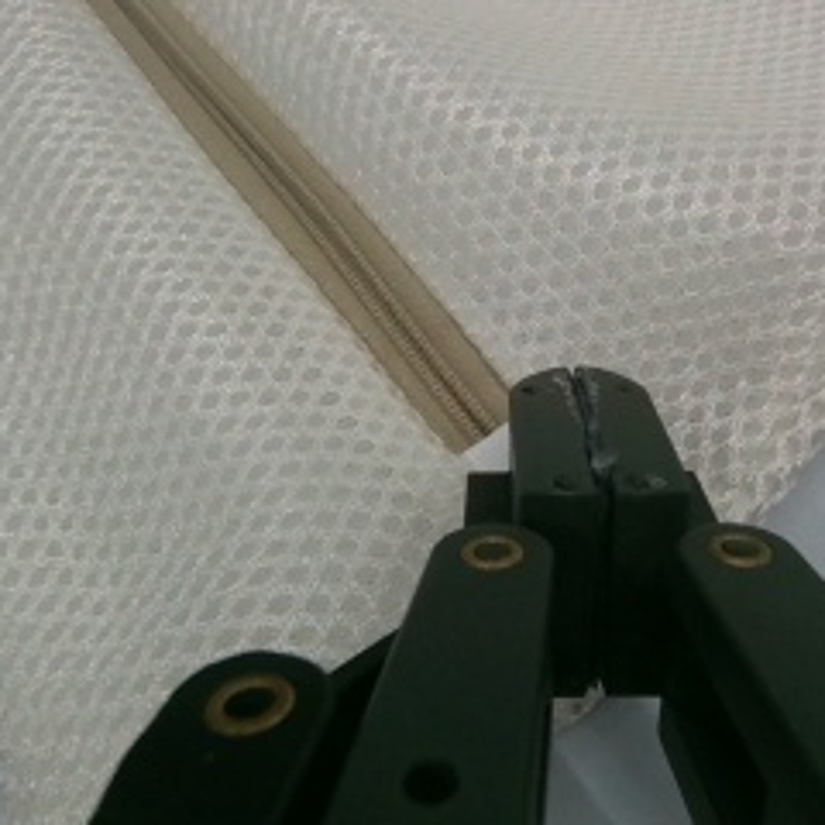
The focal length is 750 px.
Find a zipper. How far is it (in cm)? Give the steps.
Pixel: (317, 221)
Opposite edges: (273, 230), (334, 180)
Apparent size = √((334 − 273)² + (230 − 180)²) = 79 px
Physical size ≈ 1.3 cm
Distance = focal length × physical size ÷ apparent size = 750 × 1.3 ÷ 79 = 12.3 cm
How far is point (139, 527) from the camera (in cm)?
9.5
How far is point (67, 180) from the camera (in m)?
0.12
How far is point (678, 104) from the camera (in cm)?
11.0
